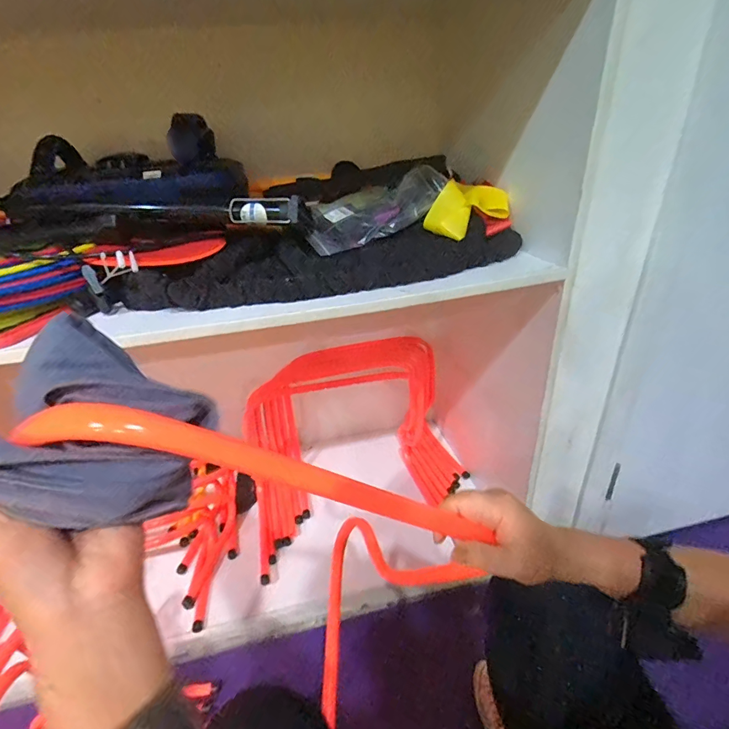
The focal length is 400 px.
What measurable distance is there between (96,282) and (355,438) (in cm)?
101.5

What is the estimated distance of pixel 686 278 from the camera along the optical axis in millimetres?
630

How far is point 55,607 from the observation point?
21.9 centimetres

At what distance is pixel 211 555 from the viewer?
995mm

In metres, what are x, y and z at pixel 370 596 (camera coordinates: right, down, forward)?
(0.015, 0.583, 1.005)

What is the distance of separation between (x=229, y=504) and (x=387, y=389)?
59.9 centimetres

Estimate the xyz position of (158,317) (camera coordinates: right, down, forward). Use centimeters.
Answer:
(-30.5, -7.0, 59.2)

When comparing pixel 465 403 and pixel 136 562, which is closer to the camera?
pixel 136 562

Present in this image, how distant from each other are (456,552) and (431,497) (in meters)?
0.855

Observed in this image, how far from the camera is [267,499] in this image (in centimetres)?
113.2

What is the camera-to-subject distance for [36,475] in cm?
22.7

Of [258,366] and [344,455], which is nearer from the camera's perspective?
[258,366]

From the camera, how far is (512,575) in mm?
336

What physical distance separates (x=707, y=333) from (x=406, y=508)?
2.487 ft

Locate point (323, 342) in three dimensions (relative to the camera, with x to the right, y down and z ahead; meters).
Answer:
(-0.133, -0.070, 1.291)

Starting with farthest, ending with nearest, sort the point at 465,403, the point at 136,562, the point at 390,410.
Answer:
the point at 390,410, the point at 465,403, the point at 136,562

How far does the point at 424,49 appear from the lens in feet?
2.207

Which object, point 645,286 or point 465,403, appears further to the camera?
point 465,403

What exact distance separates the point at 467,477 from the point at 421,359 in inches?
15.04

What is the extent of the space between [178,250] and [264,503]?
74.2 cm

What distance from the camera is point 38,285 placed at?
564mm

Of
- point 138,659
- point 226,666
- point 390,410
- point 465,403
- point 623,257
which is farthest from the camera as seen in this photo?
point 390,410

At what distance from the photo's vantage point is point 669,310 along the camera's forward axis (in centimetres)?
70.1
